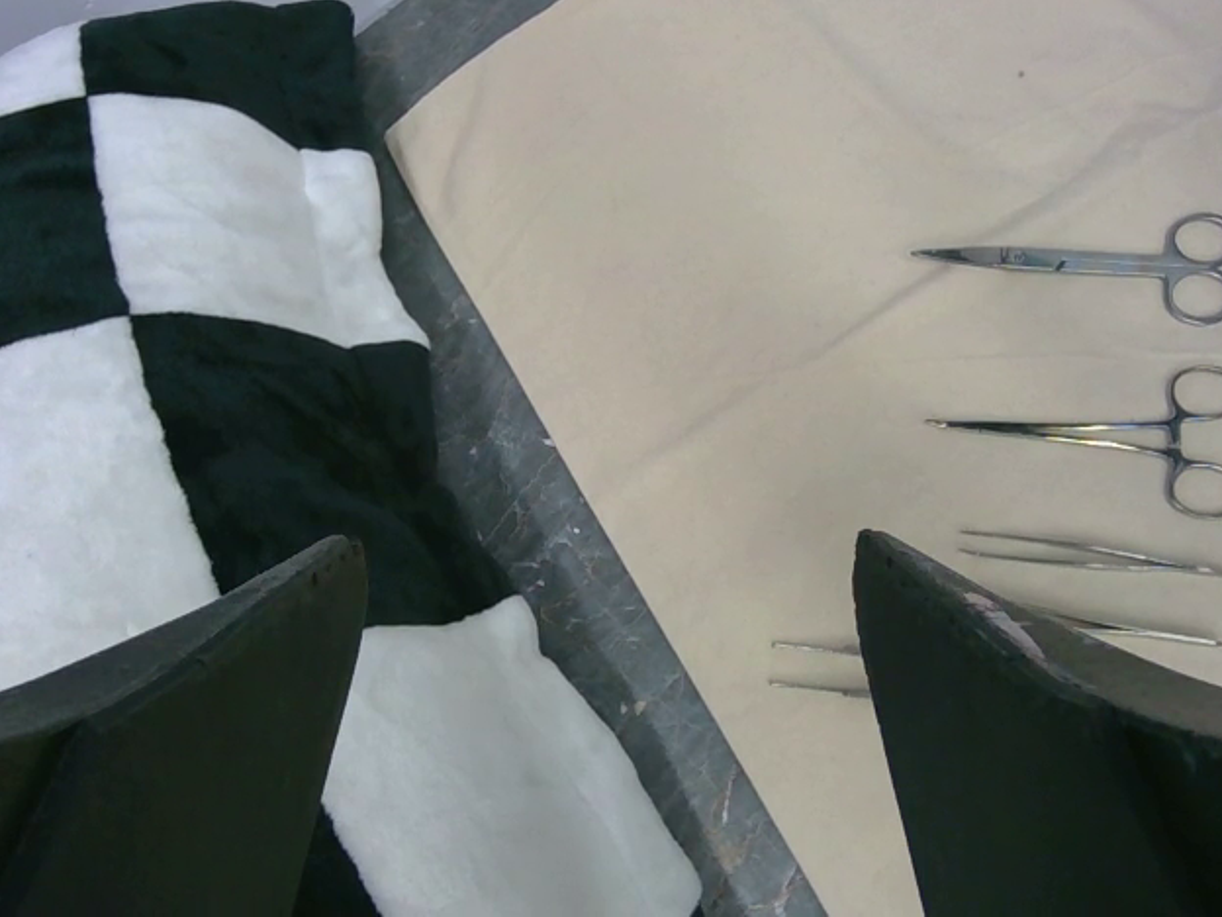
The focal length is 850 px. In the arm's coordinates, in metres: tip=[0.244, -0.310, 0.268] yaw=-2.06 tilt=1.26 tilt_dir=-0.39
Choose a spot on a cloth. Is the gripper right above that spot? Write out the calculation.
Cloth: at (686, 163)
Going straight down, the gripper lands at: (779, 680)
Offset right in the image: about -0.028 m
Offset up in the image: about 0.276 m
Image right, in the arm's axes = (cos(yaw), sin(yaw)) = (cos(-2.06), sin(-2.06)) = (-0.470, -0.883)
Image up, in the arm's axes = (-sin(yaw), cos(yaw)) = (0.883, -0.470)
Move = offset right * image right + offset up * image up = -0.028 * (-0.470, -0.883) + 0.276 * (0.883, -0.470) = (0.257, -0.105) m
Goal = tip + move = (0.244, -0.310) + (0.257, -0.105) = (0.501, -0.415) m
Length of the move = sqrt(0.257^2 + (-0.105)^2) = 0.278 m
Lined up (within 0.02 m)? 0.278 >= 0.02, so no
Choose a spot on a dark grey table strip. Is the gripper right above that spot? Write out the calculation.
Dark grey table strip: at (531, 516)
Going straight down, the gripper lands at: (779, 680)
Offset right in the image: about -0.120 m
Offset up in the image: about 0.088 m
Image right, in the arm's axes = (cos(yaw), sin(yaw)) = (cos(-2.06), sin(-2.06)) = (-0.470, -0.883)
Image up, in the arm's axes = (-sin(yaw), cos(yaw)) = (0.883, -0.470)
Move = offset right * image right + offset up * image up = -0.120 * (-0.470, -0.883) + 0.088 * (0.883, -0.470) = (0.134, 0.065) m
Goal = tip + move = (0.244, -0.310) + (0.134, 0.065) = (0.378, -0.245) m
Length of the move = sqrt(0.134^2 + 0.065^2) = 0.149 m
Lined up (within 0.02 m)? 0.149 >= 0.02, so no
